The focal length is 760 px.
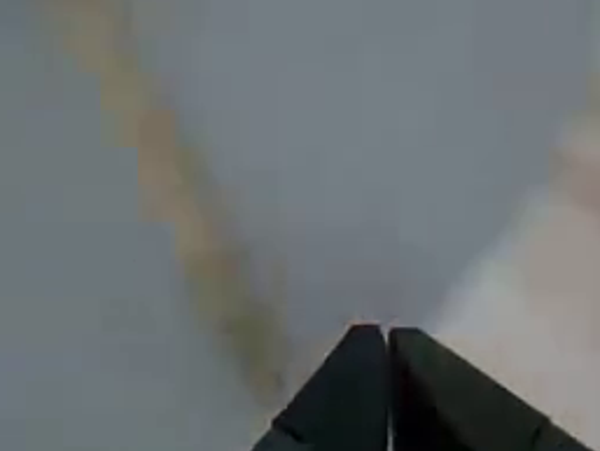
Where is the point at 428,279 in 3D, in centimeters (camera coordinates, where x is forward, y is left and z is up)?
(19.9, -3.4, -1.4)

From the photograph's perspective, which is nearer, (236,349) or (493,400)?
(493,400)

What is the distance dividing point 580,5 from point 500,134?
0.040 m

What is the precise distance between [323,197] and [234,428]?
6.6 cm

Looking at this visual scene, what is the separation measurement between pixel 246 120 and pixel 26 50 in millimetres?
64

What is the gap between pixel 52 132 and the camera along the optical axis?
0.684ft

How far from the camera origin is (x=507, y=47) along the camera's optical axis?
0.198 m

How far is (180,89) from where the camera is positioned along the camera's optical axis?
206mm

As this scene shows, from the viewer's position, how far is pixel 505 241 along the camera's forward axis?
0.648ft

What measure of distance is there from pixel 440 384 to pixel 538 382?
0.124 m

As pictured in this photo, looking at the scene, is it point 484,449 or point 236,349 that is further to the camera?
point 236,349

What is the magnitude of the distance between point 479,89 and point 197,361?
4.10 inches

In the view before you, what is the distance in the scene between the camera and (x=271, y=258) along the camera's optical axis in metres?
0.202

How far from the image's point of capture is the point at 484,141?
0.651 ft

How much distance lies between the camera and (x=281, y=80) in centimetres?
20.3

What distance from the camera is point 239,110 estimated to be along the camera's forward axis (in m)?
0.204

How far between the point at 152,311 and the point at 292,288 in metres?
0.038

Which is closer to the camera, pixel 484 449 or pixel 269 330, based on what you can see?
pixel 484 449

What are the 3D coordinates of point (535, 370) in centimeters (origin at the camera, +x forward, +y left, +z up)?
(19.6, -6.2, -3.8)

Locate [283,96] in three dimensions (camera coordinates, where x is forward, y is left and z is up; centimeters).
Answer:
(20.3, 0.4, 3.4)

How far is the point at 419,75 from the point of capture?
0.657ft
